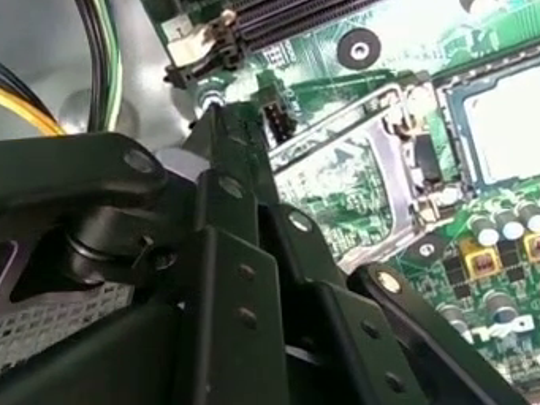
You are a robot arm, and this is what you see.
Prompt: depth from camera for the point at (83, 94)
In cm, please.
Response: That's 19.0cm.

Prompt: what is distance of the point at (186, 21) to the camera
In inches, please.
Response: Approximately 6.7in.

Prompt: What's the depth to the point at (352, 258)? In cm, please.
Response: The point at (352, 258) sits about 21.4cm away.

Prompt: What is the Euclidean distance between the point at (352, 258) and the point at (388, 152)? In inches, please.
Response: Looks like 1.7in.

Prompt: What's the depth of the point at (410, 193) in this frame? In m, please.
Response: Approximately 0.197m.

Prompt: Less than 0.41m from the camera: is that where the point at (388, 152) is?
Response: yes

